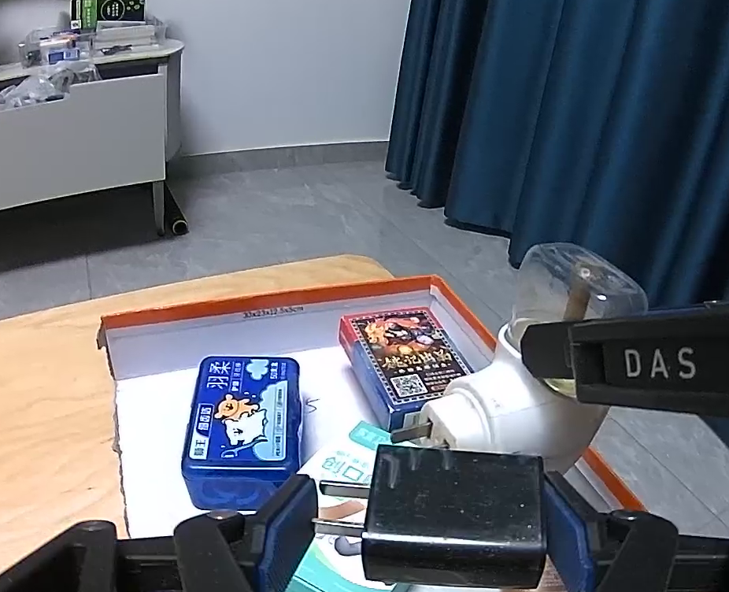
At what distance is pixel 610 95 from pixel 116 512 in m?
1.18

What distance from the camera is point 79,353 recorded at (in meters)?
0.37

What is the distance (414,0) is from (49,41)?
982 millimetres

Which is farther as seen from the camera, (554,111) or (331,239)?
(331,239)

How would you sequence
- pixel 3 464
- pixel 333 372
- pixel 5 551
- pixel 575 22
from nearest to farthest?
pixel 5 551, pixel 3 464, pixel 333 372, pixel 575 22

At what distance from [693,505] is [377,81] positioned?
1482 millimetres

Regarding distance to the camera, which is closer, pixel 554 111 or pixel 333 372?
pixel 333 372

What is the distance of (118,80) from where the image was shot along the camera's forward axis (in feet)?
3.40

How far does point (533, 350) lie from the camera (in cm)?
16.4

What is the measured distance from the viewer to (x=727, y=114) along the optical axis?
0.86 meters

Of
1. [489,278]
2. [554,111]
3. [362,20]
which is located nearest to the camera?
[554,111]

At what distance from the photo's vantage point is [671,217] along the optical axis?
1048 mm

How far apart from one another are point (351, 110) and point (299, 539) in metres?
1.78

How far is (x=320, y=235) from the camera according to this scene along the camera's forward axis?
1.43 meters

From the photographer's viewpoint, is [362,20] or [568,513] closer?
[568,513]

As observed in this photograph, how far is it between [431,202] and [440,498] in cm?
155.2

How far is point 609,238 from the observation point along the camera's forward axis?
3.736ft

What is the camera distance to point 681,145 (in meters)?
0.99

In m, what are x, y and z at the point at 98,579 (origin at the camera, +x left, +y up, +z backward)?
(0.041, -0.041, -0.074)

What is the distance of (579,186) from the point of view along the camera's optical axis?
1.21m

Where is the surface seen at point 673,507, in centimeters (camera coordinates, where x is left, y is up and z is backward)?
(-46.6, -31.6, -76.0)

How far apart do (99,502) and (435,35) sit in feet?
4.95

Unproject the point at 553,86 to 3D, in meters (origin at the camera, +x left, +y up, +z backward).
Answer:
(-0.402, 0.468, -1.183)
